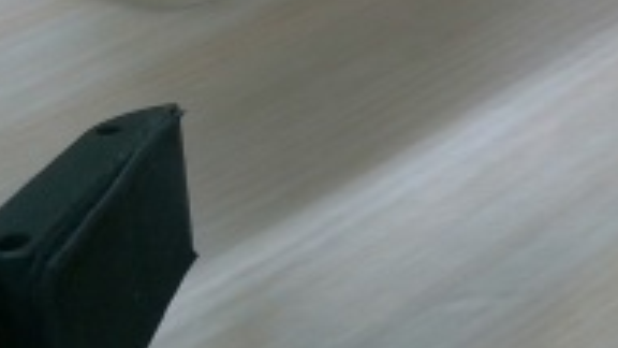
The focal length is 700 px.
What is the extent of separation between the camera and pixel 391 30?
6.05 inches

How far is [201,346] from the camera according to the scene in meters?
0.129

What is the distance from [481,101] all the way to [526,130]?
11mm

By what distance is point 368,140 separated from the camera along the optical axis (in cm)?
14.3

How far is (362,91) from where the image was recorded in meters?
0.148

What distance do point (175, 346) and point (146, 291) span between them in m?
0.050

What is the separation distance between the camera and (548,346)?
0.125 metres

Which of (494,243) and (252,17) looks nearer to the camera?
(494,243)

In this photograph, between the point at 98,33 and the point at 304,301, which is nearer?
the point at 304,301

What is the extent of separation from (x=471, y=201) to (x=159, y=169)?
0.072 m

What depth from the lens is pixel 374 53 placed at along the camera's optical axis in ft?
0.498

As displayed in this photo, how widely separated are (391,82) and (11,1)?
0.087 metres

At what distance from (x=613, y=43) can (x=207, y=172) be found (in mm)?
93

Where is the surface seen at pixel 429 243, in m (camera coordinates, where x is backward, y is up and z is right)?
(-0.134, -0.013, 0.023)

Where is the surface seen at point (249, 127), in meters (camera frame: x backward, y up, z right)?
(-0.146, 0.010, -0.012)

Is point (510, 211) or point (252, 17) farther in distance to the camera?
point (252, 17)

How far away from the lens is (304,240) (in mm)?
136

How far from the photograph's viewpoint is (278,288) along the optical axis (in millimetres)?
132

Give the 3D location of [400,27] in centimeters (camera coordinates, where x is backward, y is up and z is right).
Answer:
(-15.4, 3.3, 2.1)

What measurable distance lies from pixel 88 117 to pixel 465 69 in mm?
79

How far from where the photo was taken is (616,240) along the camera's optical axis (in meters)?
0.133
